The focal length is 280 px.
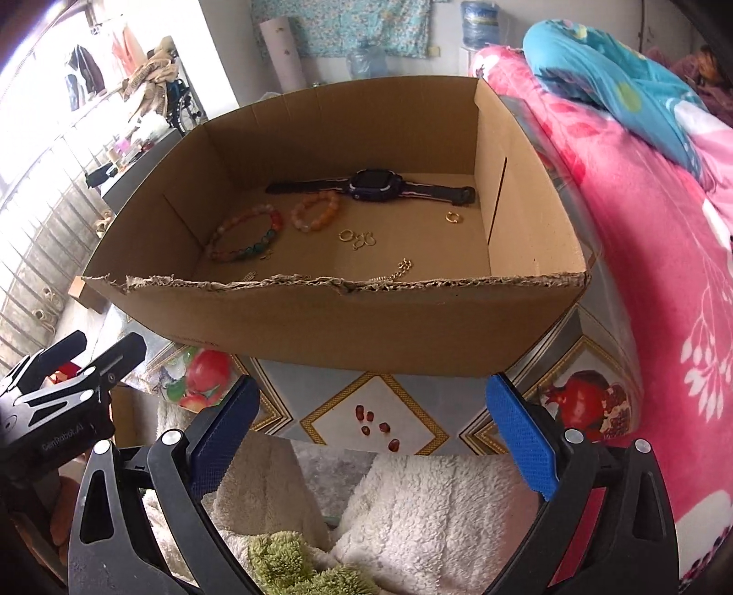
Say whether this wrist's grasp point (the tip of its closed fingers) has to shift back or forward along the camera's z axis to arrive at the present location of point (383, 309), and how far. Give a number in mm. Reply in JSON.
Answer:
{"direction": "back", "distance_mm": 39}

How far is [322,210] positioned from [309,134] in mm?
84

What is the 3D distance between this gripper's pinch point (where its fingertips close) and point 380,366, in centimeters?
2.6

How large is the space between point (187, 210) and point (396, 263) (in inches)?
8.53

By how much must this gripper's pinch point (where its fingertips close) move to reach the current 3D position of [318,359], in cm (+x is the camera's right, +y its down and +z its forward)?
(-3.3, -1.3, 2.9)

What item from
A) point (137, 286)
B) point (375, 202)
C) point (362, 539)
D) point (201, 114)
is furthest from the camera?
point (201, 114)

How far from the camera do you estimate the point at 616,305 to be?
0.571 feet

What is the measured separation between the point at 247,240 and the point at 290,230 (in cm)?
4.6

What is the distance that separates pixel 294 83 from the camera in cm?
130.3

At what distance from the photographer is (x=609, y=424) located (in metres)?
0.13

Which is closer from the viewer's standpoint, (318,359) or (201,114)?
(318,359)

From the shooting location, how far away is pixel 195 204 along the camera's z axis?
0.777 ft

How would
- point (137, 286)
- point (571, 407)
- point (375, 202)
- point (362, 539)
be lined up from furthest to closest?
1. point (375, 202)
2. point (362, 539)
3. point (571, 407)
4. point (137, 286)

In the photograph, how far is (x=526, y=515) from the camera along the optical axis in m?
0.15

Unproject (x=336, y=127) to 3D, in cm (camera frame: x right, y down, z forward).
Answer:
(-3.7, -18.2, 22.5)

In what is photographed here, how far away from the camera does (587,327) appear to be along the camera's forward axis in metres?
0.16

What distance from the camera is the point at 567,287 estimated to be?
0.223 feet

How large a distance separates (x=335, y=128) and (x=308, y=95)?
0.145 ft

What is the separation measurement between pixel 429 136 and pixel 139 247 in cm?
27.6

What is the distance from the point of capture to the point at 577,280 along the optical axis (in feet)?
0.22

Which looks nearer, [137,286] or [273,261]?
[137,286]

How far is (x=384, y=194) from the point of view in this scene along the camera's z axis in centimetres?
23.7

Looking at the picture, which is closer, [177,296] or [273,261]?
[177,296]

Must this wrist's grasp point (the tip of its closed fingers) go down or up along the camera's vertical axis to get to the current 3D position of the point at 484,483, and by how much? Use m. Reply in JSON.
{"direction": "down", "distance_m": 0.077}

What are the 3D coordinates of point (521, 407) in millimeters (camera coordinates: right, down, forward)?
(47, 28, 80)

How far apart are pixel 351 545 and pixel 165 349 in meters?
0.24

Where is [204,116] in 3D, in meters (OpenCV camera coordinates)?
(-1.229, -1.457, 1.391)
